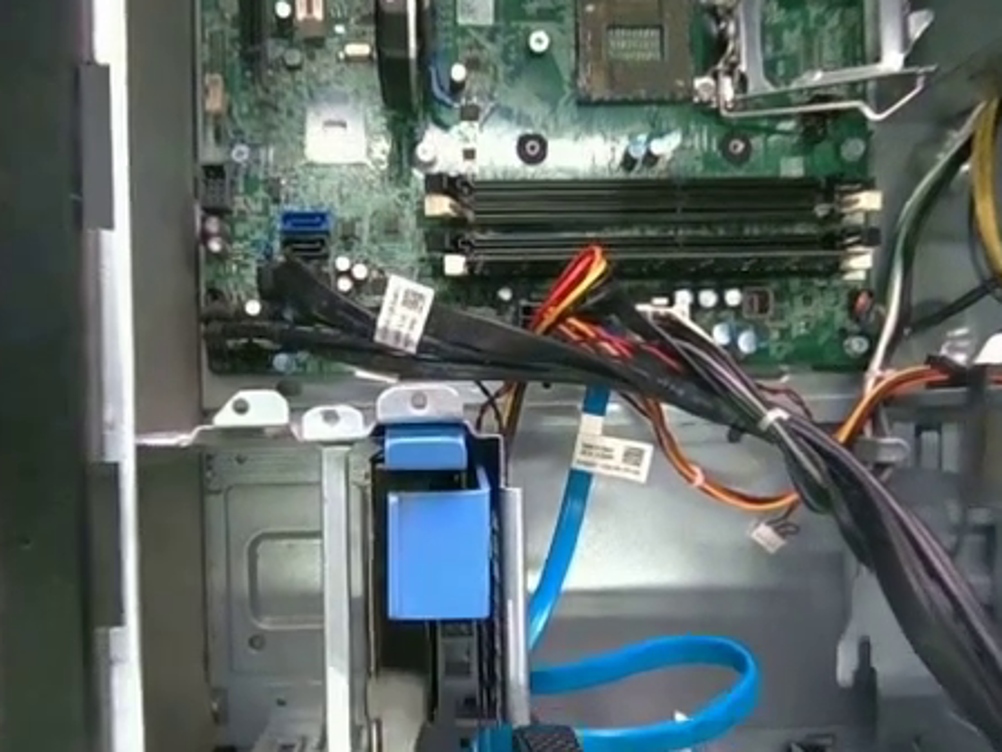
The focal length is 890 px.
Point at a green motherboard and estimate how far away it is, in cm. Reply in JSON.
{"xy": [558, 119], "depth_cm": 32.1}
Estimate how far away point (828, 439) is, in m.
0.264
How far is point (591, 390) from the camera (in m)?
0.277
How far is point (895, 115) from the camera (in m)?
0.325
